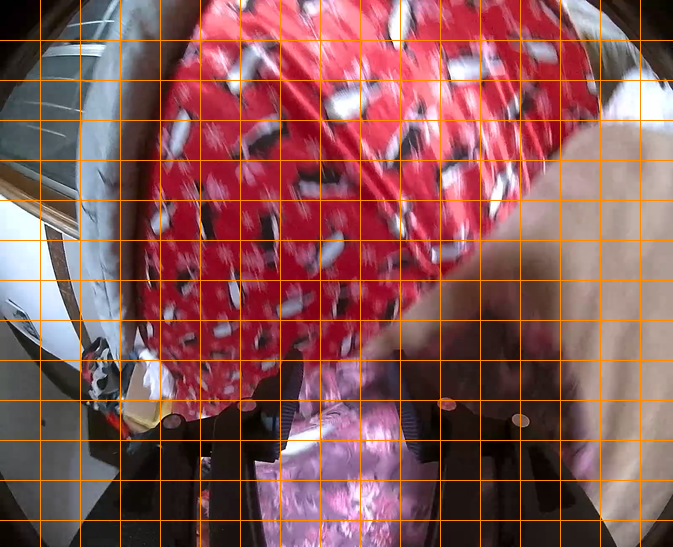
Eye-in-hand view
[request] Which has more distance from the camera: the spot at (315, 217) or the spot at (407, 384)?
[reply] In terms of distance to the camera, between the spot at (407, 384) and the spot at (315, 217) the larger belongs to the spot at (315, 217).
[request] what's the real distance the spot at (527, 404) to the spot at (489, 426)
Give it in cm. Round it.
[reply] The spot at (527, 404) and the spot at (489, 426) are 5cm apart.
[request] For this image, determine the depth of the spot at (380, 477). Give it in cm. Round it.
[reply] From the viewpoint of this photo, the spot at (380, 477) is 15cm away.
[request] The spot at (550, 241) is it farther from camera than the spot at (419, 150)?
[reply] no
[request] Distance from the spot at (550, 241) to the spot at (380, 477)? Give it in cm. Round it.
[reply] The distance of the spot at (380, 477) from the spot at (550, 241) is about 19cm.
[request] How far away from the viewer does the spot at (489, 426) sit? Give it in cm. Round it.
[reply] Looking through the camera, the spot at (489, 426) is about 7cm away.
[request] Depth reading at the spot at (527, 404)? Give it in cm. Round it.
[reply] The distance between the lens and the spot at (527, 404) is 9cm.
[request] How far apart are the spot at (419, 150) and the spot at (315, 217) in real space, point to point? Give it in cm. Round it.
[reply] A straight line from the spot at (419, 150) to the spot at (315, 217) would be 10cm long.
